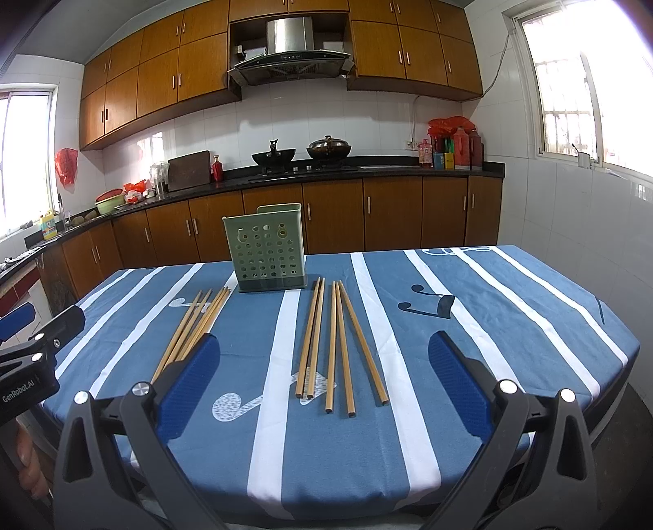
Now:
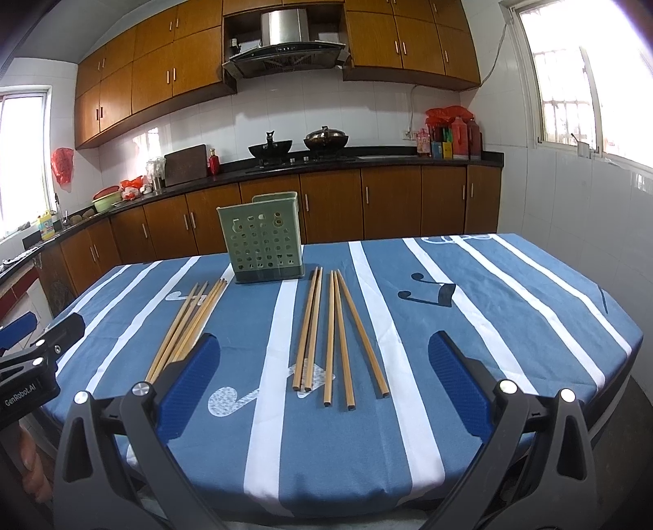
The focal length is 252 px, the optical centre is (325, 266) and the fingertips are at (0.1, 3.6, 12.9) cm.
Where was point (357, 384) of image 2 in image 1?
[358, 392]
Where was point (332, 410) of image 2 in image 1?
[333, 416]
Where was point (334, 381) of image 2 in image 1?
[335, 389]
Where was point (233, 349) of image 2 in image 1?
[237, 356]
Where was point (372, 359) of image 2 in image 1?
[372, 368]
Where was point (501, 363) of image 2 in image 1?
[497, 373]
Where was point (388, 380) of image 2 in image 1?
[388, 388]
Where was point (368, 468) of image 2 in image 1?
[367, 471]
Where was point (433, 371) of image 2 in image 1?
[433, 373]
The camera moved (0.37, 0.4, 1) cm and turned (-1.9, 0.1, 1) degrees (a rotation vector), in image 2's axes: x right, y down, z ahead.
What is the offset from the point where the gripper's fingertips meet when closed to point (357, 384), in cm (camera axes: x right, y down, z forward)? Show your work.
In image 1: (358, 392)
Lens distortion: small
Corrected for the turn = (358, 392) rotated by (1.9, -0.1, -1) degrees = (359, 381)
Disparity in y = 381 - 384 = -3 px, too small to triangulate
Depth ≈ 23.0 cm
Right of the camera ≈ 3.2 cm
Down from the camera ≈ 11.9 cm
From the fingertips = (right, down, depth) - fingertips = (3.2, 11.9, 23.0) - (0.1, 3.6, 12.9) = (3.1, 8.3, 10.1) cm
Between the fingers? no
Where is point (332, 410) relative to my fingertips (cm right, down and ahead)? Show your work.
In image 1: (333, 416)
Lens distortion: too large to triangulate
Depth ≈ 20.5 cm
Right of the camera ≈ 0.7 cm
Down from the camera ≈ 13.4 cm
From the fingertips = (right, down, depth) - fingertips = (0.7, 13.4, 20.5) - (0.1, 3.6, 12.9) = (0.6, 9.8, 7.6) cm
Between the fingers? no
